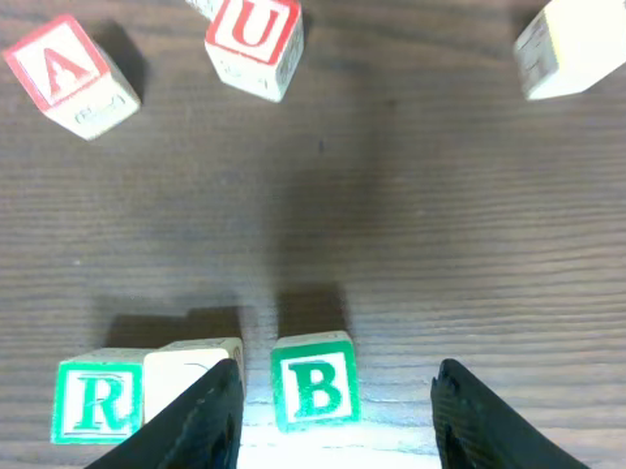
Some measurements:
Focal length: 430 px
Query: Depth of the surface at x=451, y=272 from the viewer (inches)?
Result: The camera is 7.3 in from the surface at x=451, y=272.
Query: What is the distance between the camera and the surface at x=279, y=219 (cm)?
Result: 18.8 cm, roughly.
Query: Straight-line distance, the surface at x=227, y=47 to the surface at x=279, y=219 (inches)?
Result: About 2.8 in apart.
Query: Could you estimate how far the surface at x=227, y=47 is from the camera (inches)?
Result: Maybe 6.5 in.
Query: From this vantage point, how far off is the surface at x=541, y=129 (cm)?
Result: Roughly 19.1 cm.
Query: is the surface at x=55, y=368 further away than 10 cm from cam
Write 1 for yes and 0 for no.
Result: 1
